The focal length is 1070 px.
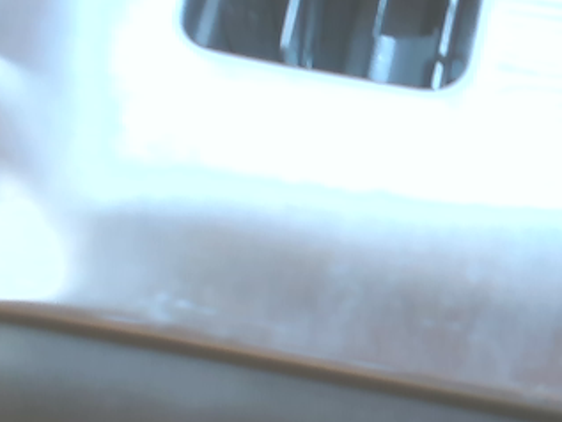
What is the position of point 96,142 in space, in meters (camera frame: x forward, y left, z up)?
(0.134, 0.022, 0.008)

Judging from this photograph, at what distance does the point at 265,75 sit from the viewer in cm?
13.4

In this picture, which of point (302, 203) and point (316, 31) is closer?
point (302, 203)

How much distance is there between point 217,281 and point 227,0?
0.05 m

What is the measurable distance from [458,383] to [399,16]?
12.5 centimetres

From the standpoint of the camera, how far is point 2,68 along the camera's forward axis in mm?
144

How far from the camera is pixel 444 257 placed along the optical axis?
12.5cm

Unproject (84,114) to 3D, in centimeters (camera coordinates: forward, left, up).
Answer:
(13.6, 2.4, 1.2)

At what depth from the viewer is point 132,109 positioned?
0.14 m

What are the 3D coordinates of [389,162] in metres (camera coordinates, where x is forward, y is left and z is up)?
(0.129, -0.013, 0.006)

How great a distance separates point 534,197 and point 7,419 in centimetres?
6.9

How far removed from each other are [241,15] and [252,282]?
5.3cm

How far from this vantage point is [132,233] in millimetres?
129

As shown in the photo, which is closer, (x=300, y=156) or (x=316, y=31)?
(x=300, y=156)

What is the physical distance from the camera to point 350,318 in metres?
0.12

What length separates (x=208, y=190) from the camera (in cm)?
12.9

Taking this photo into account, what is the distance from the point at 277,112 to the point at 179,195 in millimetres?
16

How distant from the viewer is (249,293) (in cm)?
12.5

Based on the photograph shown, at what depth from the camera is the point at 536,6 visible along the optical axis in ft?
0.44
